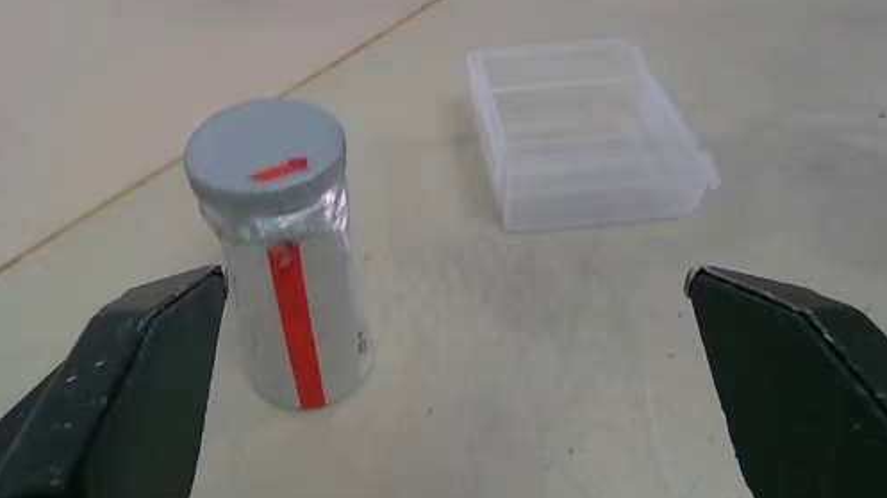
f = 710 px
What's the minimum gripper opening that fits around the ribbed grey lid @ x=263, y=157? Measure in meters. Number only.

0.046

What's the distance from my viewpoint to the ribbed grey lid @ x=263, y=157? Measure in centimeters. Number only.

20.2

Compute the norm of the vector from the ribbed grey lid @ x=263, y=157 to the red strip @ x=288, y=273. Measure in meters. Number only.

0.037

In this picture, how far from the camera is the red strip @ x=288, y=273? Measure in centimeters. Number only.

21.6

